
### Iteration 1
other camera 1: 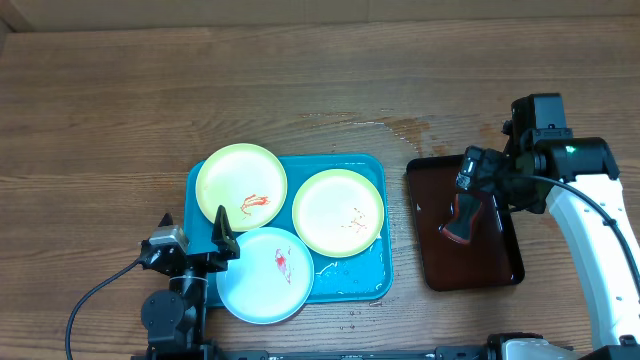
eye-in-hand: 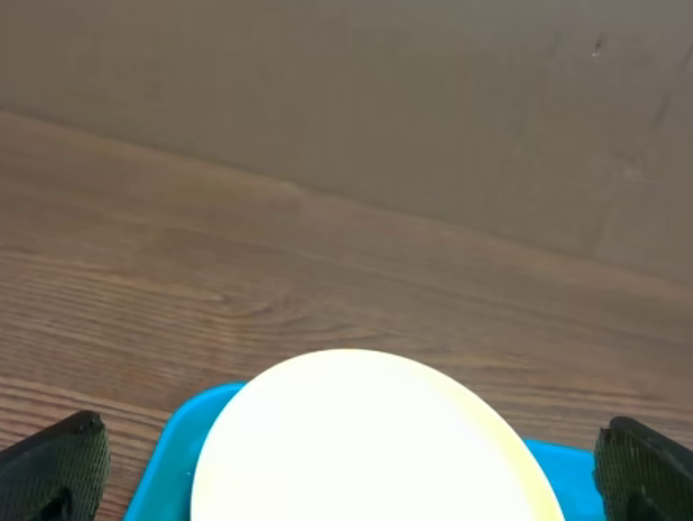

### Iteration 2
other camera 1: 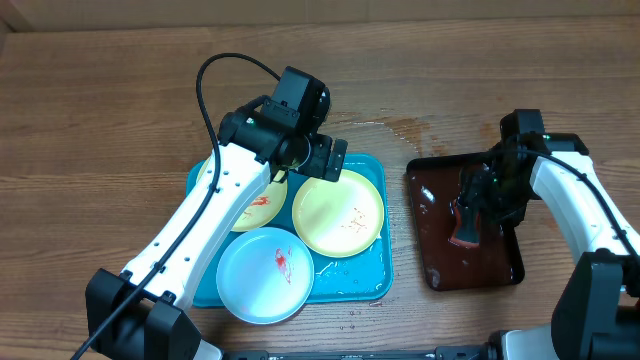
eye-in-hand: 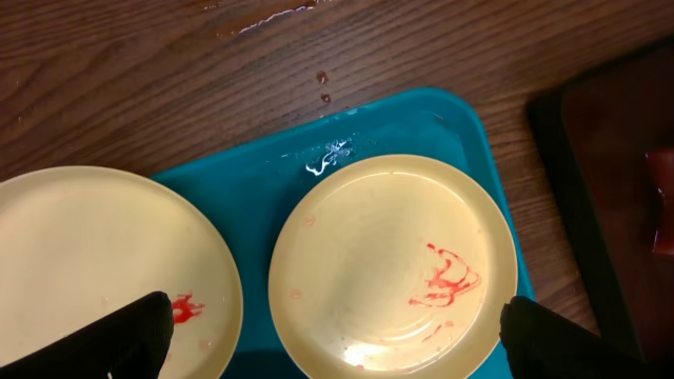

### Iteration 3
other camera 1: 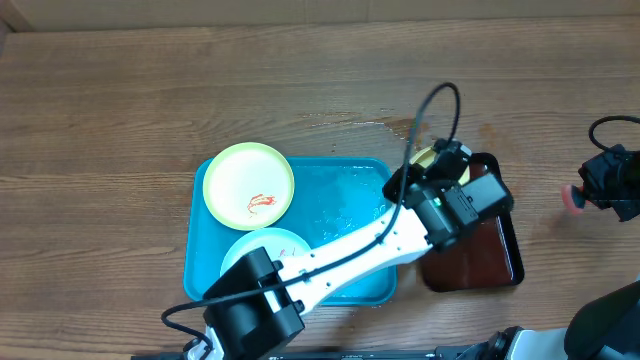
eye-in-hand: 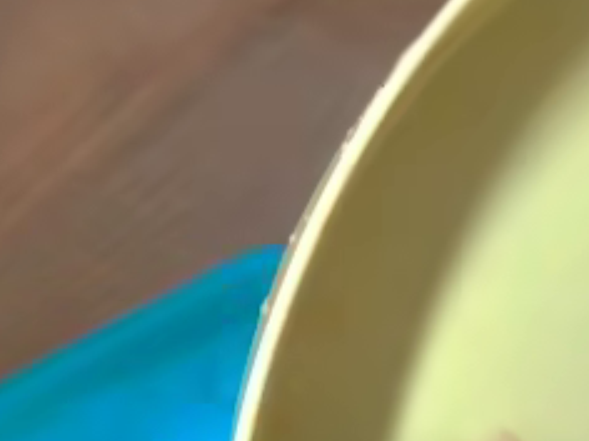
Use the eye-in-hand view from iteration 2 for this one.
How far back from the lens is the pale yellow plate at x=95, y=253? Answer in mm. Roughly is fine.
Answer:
I'd estimate 236 mm.
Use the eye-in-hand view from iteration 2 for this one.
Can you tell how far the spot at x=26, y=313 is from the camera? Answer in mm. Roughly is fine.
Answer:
The spot at x=26, y=313 sits about 235 mm away.
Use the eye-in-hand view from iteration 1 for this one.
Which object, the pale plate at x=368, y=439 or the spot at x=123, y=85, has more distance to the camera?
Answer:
The spot at x=123, y=85 is more distant.
